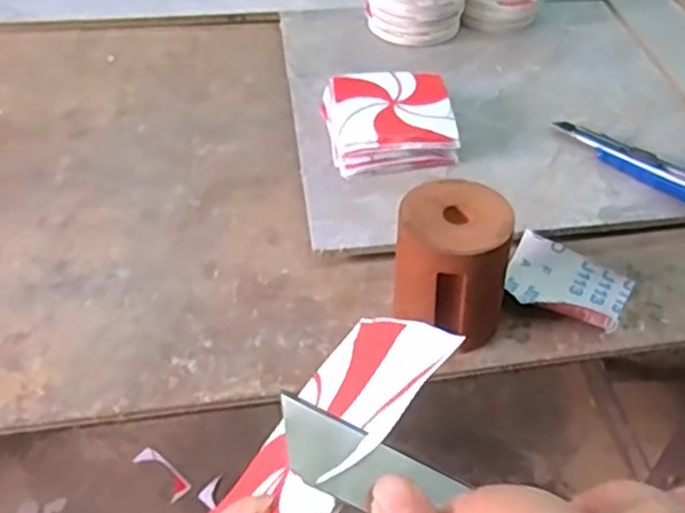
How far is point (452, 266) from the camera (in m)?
0.488
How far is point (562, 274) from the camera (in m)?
0.564
